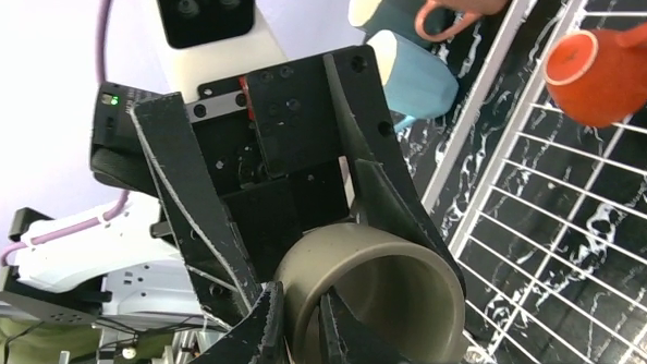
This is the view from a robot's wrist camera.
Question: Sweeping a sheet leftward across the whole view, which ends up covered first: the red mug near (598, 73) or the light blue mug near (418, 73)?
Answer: the red mug

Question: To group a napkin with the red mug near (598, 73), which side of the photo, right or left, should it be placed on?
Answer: right

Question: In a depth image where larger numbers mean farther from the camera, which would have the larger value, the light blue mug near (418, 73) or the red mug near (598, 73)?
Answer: the light blue mug

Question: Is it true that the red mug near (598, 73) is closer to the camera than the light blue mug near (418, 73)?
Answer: yes

